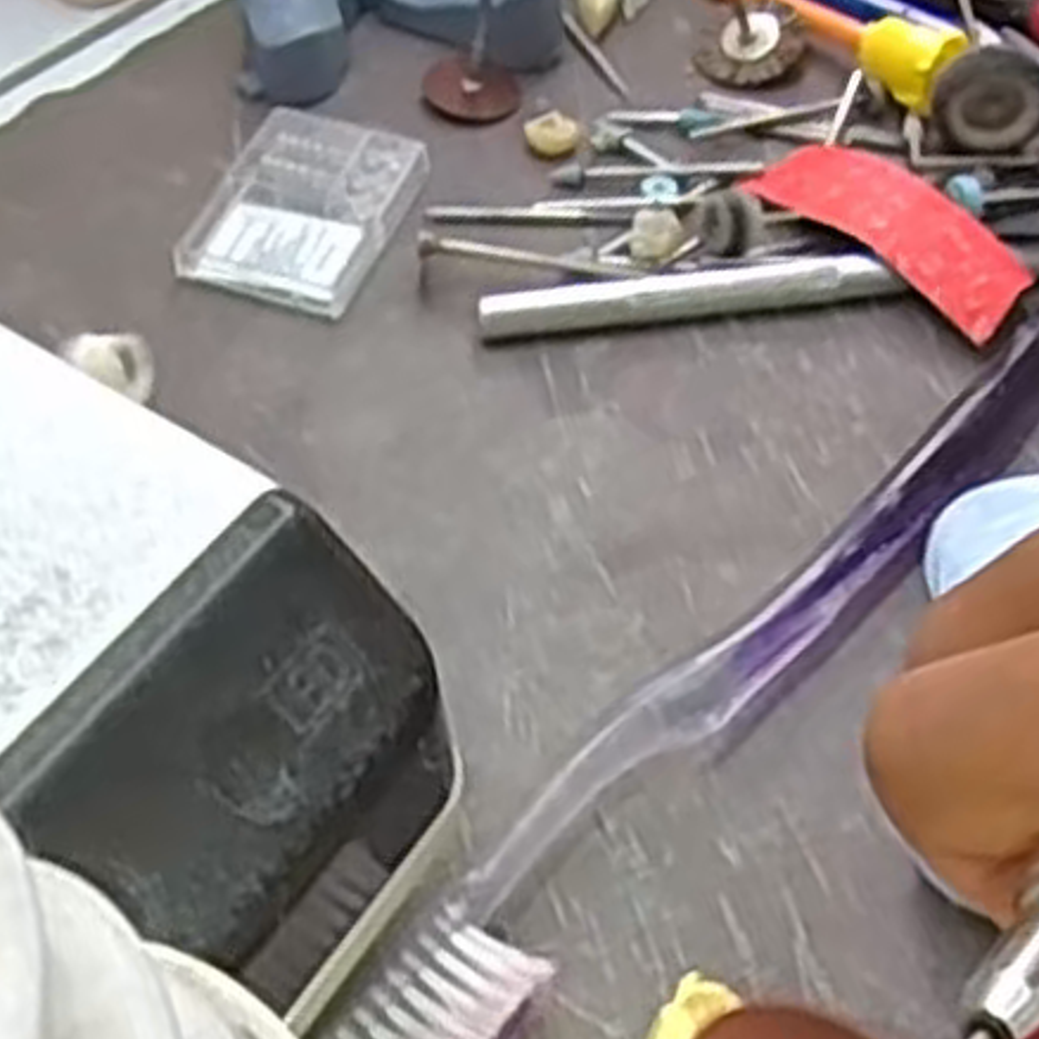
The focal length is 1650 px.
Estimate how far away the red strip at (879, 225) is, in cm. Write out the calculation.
Edges: (788, 154), (1016, 308)
Real size: about 5.2 cm
Size in pixels = sqrt((1016 - 788)^2 + (308 - 154)^2) = 275 px
Depth = focal length * real size / size in pixels = 1650 * 5.2 / 275 = 31.2 cm
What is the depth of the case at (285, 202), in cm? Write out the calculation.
Edges: (176, 275), (424, 144)
Real size: about 5.4 cm
Size in pixels = sqrt((424 - 176)^2 + (275 - 144)^2) = 280 px
Depth = focal length * real size / size in pixels = 1650 * 5.4 / 280 = 31.8 cm
